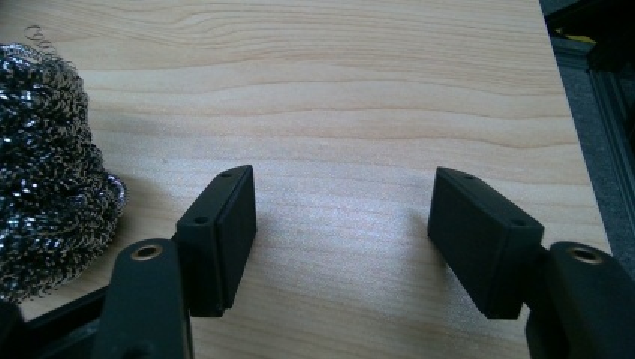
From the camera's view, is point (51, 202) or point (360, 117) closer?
point (51, 202)

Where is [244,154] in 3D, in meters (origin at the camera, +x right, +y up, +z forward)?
(-0.027, 0.009, 0.122)

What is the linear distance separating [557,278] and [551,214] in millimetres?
66

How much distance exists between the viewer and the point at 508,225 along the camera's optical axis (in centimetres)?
6.4

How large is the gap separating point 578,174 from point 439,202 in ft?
0.23

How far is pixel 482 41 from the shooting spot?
0.15 meters

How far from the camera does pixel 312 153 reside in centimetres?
12.3

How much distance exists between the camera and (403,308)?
0.10 metres

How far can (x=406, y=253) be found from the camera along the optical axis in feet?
0.34

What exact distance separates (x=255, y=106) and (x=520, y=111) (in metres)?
0.11

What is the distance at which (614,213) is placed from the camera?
89.5 cm

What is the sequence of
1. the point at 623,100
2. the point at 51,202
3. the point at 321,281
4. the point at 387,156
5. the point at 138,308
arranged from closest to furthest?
the point at 138,308 < the point at 51,202 < the point at 321,281 < the point at 387,156 < the point at 623,100

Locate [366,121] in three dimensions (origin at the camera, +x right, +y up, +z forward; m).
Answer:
(0.020, 0.023, 0.130)

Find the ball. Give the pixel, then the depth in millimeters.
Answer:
(45,156), 75 millimeters

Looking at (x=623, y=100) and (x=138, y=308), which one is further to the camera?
(x=623, y=100)

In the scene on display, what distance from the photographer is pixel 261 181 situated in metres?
0.12

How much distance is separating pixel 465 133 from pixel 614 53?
1.36 meters

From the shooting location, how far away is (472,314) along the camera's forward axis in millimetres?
96
